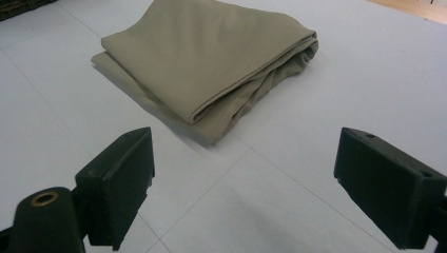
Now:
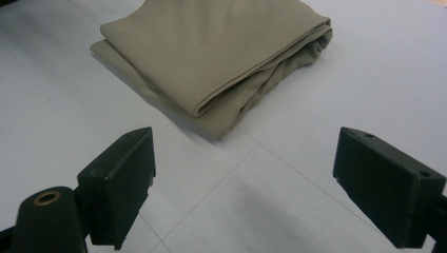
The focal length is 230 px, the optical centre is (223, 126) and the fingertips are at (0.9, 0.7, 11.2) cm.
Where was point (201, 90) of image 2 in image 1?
[195, 98]
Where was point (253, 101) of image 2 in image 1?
[245, 109]
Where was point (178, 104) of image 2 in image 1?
[175, 112]
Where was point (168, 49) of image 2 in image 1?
[165, 60]
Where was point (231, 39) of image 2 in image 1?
[224, 51]
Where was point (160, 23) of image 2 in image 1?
[158, 36]
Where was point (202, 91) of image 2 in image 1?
[197, 99]
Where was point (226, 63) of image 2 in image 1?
[219, 74]
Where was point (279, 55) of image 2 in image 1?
[269, 65]
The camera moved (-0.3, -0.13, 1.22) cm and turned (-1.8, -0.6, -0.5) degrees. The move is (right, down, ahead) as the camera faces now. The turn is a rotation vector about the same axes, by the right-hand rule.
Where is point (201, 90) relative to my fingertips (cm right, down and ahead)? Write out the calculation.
Match in image 1: (195, 98)
Lens distortion: small
With the camera's turn undone = (195, 98) rotated by (1.8, 0.6, 0.5) degrees = (198, 90)
Disparity in x = 198 - 201 = -3 px, too small to triangulate
Estimated depth ≈ 16.5 cm
Right of the camera = (x - centre x) * depth / focal length = (201 - 223) * 16.5 / 230 = -1.6 cm
Down from the camera = (y - centre y) * depth / focal length = (90 - 126) * 16.5 / 230 = -2.6 cm
Offset = (right, down, depth) - fingertips = (-1.6, -2.6, 16.5) - (0.9, 0.7, 11.2) = (-2.5, -3.3, 5.3) cm
Between the fingers? no
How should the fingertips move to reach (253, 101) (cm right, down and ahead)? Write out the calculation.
Match in image 1: (245, 109)
Lens distortion: small
With the camera's turn undone = (245, 109) rotated by (1.8, 0.6, 0.5) degrees = (248, 102)
Disparity in x = 248 - 253 = -5 px, too small to triangulate
Estimated depth ≈ 19.0 cm
Right of the camera = (x - centre x) * depth / focal length = (253 - 223) * 19.0 / 230 = 2.5 cm
Down from the camera = (y - centre y) * depth / focal length = (101 - 126) * 19.0 / 230 = -2.1 cm
Offset = (right, down, depth) - fingertips = (2.5, -2.1, 19.0) - (0.9, 0.7, 11.2) = (1.6, -2.8, 7.8) cm
Between the fingers? no
